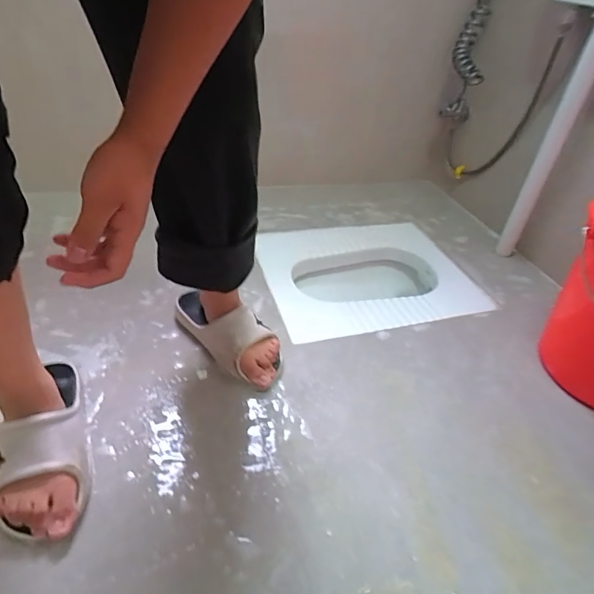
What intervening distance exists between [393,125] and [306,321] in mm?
888

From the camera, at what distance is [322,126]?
5.388ft

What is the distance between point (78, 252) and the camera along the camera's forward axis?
386mm

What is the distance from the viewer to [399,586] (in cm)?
56.2

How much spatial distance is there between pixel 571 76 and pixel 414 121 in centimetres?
54.7

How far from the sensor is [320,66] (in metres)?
1.598

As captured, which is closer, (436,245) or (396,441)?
(396,441)

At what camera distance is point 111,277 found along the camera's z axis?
40.5cm

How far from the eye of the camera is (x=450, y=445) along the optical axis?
0.736 m

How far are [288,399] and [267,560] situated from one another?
0.260m

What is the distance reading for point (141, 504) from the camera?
631mm

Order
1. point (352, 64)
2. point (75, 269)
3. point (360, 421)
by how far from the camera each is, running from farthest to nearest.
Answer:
point (352, 64) > point (360, 421) > point (75, 269)

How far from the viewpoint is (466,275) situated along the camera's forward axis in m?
1.202

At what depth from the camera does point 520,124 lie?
1.229 meters

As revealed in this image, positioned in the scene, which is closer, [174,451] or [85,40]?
[85,40]

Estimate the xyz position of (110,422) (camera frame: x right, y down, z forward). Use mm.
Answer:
(-311, 210, 719)

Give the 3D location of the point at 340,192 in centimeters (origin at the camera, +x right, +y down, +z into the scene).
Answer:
(16.6, -39.4, 155.5)

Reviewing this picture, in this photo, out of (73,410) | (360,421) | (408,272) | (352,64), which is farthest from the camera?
(352,64)

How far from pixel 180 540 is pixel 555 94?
1321 millimetres

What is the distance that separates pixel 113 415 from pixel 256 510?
29.6cm

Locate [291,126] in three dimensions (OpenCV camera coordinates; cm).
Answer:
(-2.1, -69.5, 168.5)

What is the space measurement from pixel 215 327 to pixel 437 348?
52.8 centimetres

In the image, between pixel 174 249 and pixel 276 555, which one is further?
pixel 174 249
